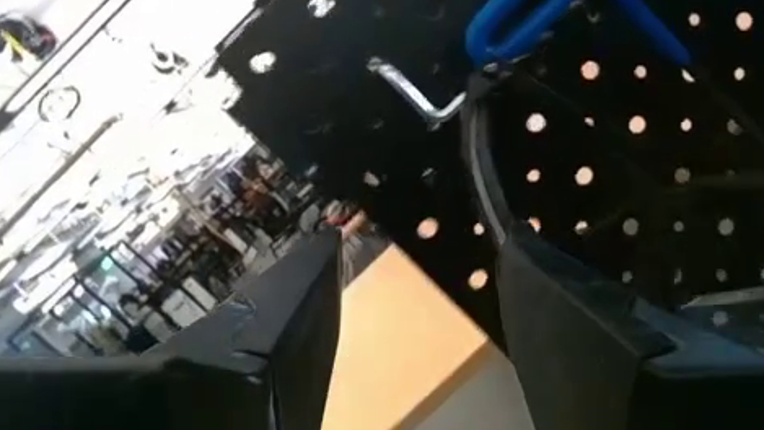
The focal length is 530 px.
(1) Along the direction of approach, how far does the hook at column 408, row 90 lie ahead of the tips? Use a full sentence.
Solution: Moving straight along its axis, the tool tip reaches the level of the hook at column 408, row 90 after 7.4 centimeters.
